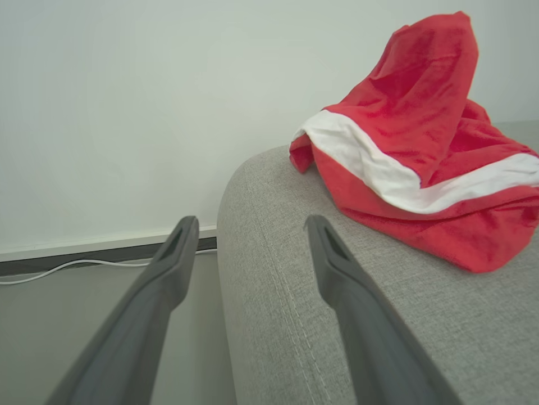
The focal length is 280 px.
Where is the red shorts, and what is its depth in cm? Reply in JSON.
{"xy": [422, 168], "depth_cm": 17.6}
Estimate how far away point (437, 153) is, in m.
0.174
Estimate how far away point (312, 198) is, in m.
0.254
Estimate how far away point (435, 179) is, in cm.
18.7
